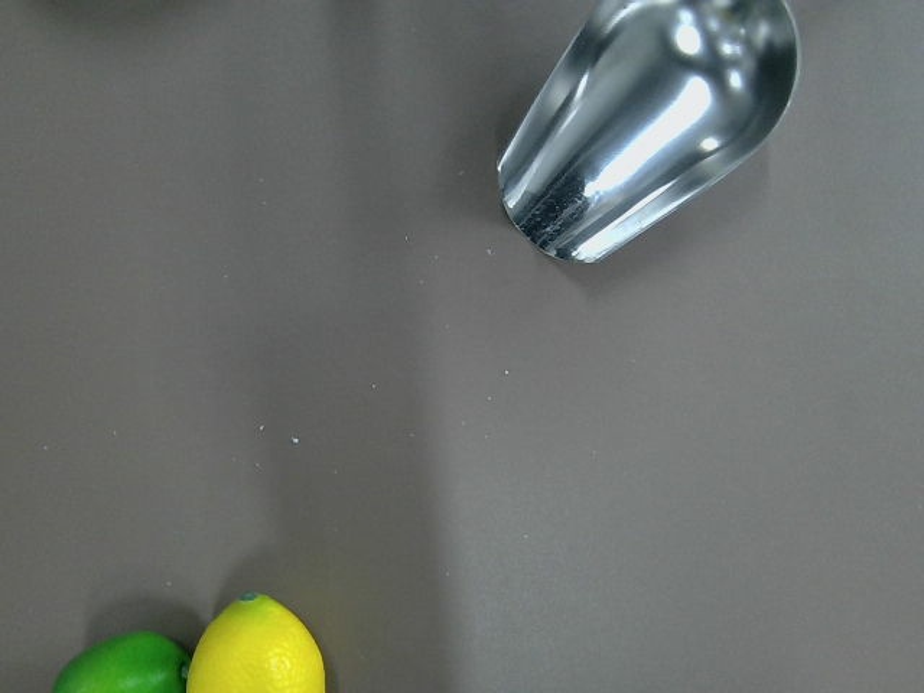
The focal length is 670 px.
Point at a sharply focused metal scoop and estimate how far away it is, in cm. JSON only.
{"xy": [666, 90], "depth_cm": 30.9}
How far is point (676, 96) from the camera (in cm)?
30.9
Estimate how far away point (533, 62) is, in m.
0.339
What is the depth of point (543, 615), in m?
0.355
